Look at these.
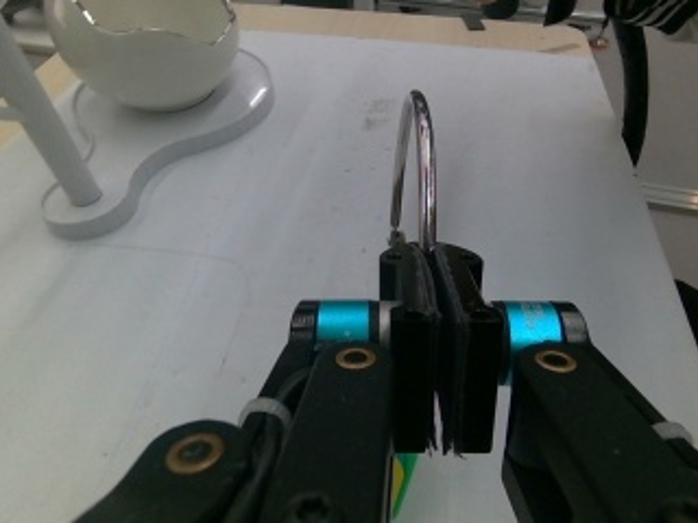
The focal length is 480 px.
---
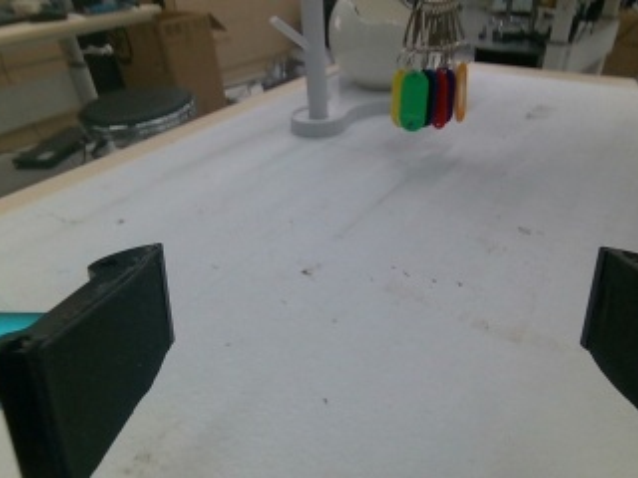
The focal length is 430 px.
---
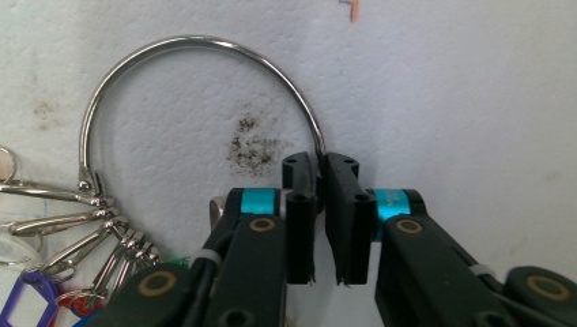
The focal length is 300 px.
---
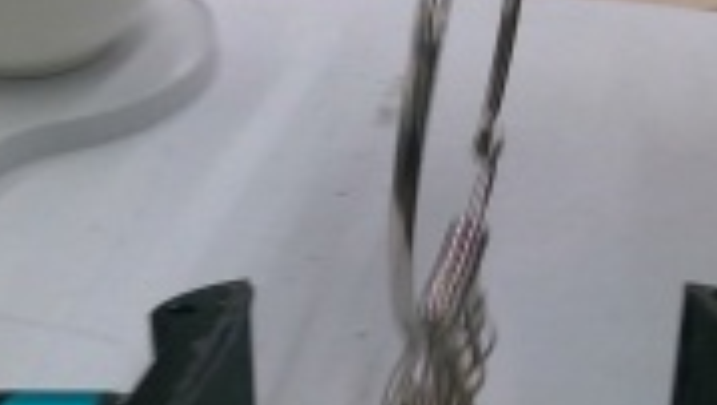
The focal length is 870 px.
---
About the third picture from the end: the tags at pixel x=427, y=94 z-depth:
334 mm.
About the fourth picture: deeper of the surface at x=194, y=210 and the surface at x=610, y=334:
The surface at x=194, y=210.
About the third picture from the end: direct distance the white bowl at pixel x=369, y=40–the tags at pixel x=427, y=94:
158 mm.
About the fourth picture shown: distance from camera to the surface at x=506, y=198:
371 mm.
